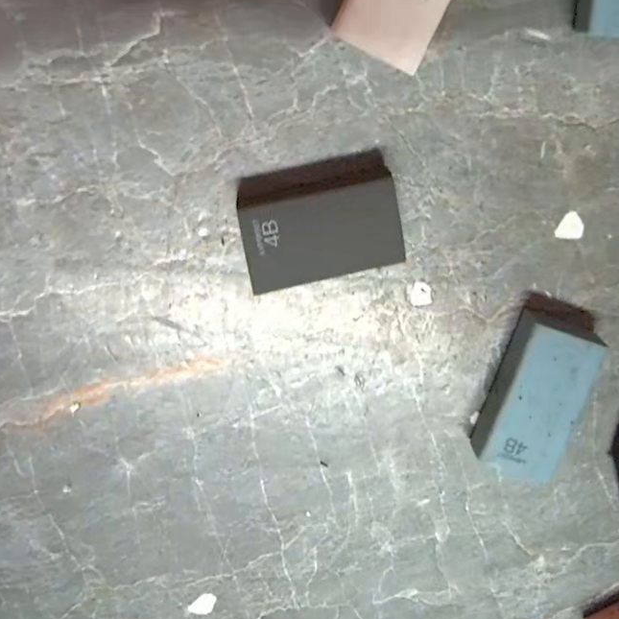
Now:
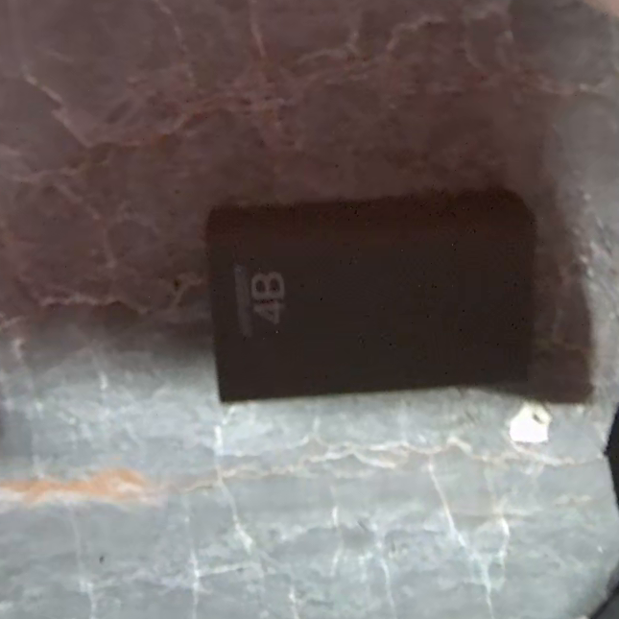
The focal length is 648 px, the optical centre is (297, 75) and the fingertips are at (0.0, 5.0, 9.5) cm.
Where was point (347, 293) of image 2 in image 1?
[309, 226]
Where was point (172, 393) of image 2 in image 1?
[228, 303]
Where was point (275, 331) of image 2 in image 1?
[276, 250]
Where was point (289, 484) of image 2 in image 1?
[295, 349]
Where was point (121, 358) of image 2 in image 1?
[198, 288]
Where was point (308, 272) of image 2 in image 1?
[289, 220]
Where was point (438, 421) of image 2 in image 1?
[371, 299]
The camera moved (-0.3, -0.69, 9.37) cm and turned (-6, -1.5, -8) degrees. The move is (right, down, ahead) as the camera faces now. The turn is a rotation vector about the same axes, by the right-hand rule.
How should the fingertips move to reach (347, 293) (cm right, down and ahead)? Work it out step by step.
Match in image 1: (309, 226)
Lens distortion: small
Corrected for the turn = (309, 226) rotated by (6, 1.5, 8) degrees = (309, 158)
Parallax in y = 158 - 293 = -135 px
Pixels from centre = 158 - 75 = 83 px
Depth = (focal length * move down - pixels from centre * move ahead) / parallax = (648 * (-0.69) - 83 * 9.37) / (-135) = (-447.12 - 777.71) / (-135) = -1224.83 / (-135) = 9.1 cm
Right of the camera: about 0.7 cm
Down from the camera: about 2.8 cm
Offset = (right, down, depth) - fingertips = (0.7, 2.8, 9.1) - (0.0, 5.0, 9.5) = (0.7, -2.2, -0.4) cm
Would the fingertips close on that exact spot? no
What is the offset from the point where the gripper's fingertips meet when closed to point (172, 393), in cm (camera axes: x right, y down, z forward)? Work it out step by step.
Match in image 1: (228, 303)
Lens distortion: small
Corrected for the turn = (228, 303) rotated by (6, 1.5, 8) degrees = (221, 219)
Parallax in y = 219 - 393 = -174 px
Pixels from centre = 219 - 75 = 144 px
Depth = (focal length * move down - pixels from centre * move ahead) / parallax = (648 * (-0.69) - 144 * 9.37) / (-174) = (-447.12 - 1349.28) / (-174) = -1796.4 / (-174) = 10.3 cm
Right of the camera: about -2.0 cm
Down from the camera: about 4.7 cm
Offset = (right, down, depth) - fingertips = (-2.0, 4.7, 10.3) - (0.0, 5.0, 9.5) = (-2.0, -0.3, 0.8) cm
Would the fingertips close on that exact spot? maybe
